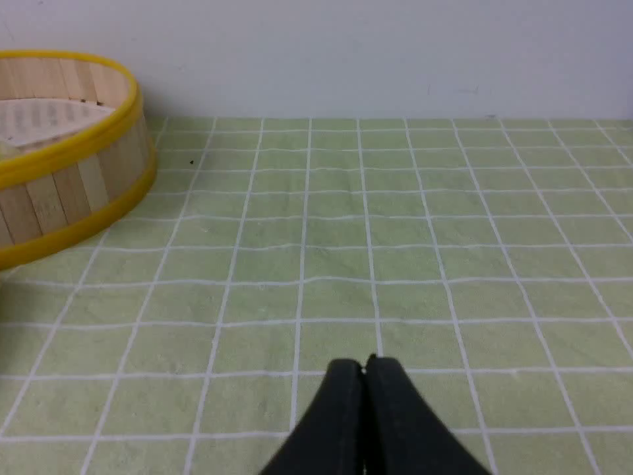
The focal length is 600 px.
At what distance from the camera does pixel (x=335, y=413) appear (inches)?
3.6 inches.
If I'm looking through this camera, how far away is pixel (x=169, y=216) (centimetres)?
The depth is 46.4 centimetres.
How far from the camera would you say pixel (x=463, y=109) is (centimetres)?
That's 60.3 centimetres.
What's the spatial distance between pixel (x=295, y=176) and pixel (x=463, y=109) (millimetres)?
They're about 204 millimetres apart.
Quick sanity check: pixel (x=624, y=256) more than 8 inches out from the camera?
Yes.
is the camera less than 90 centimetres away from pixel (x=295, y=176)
Yes.
